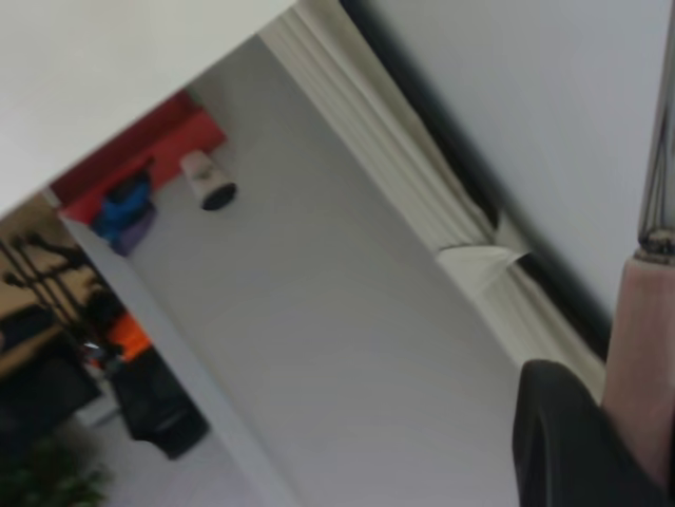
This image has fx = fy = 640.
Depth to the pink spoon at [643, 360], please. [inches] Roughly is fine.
4 inches.

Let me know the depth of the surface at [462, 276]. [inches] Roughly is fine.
It's roughly 54 inches from the lens.

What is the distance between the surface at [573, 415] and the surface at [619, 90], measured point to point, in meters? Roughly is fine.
0.61 meters

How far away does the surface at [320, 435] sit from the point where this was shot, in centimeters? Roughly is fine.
146 centimeters or so.

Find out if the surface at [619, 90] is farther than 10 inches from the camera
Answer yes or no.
Yes.

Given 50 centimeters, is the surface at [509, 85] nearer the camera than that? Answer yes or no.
No.

